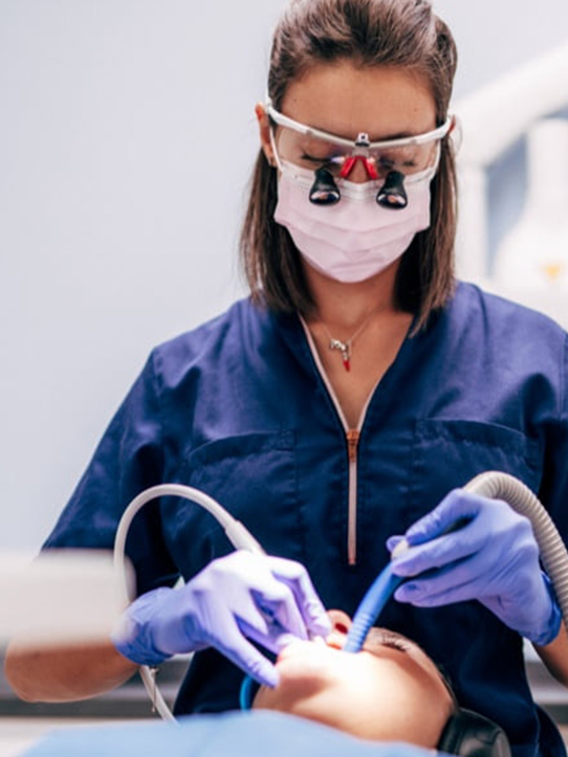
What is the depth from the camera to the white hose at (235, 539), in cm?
130.9
